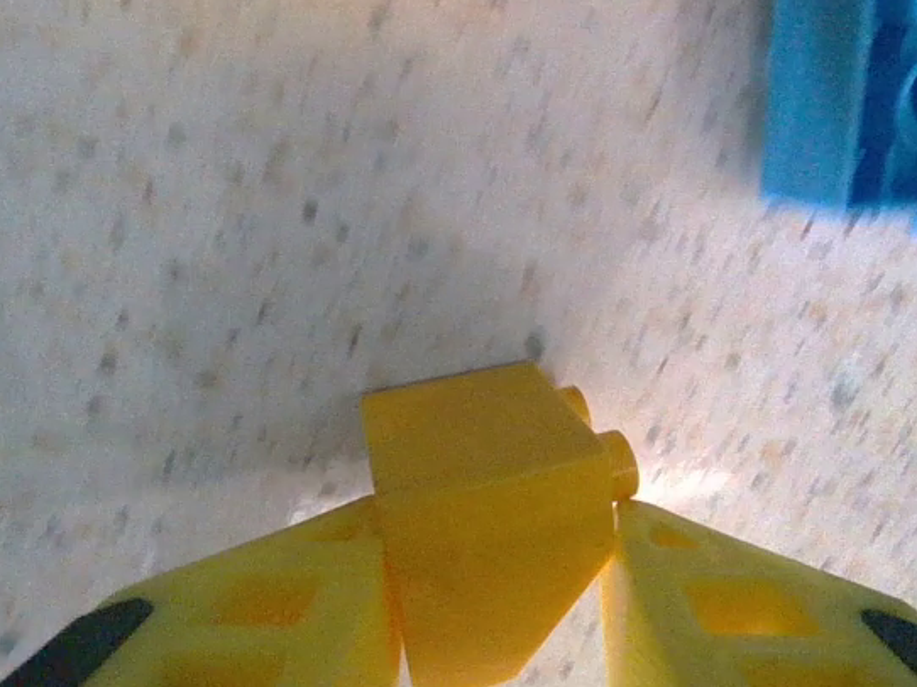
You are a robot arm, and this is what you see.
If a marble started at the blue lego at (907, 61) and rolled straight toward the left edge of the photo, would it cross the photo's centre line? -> Yes
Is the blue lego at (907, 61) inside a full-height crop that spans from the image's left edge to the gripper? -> No
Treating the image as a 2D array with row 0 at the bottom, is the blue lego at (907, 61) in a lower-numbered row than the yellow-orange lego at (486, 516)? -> No
